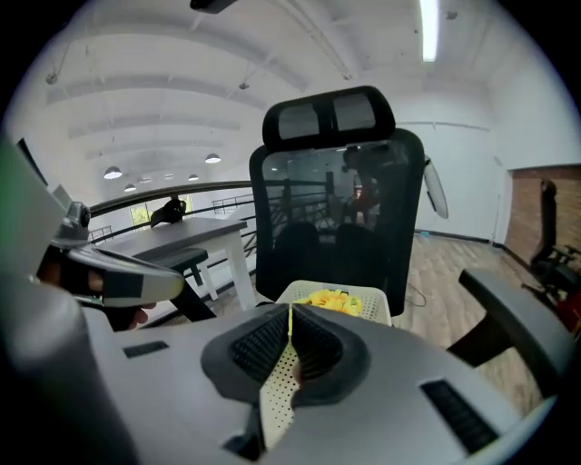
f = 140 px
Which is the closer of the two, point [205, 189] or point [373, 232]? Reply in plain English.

The closer one is point [373, 232].

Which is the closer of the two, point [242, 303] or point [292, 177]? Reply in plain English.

The closer one is point [292, 177].

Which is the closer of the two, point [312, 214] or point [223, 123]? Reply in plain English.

The closer one is point [312, 214].

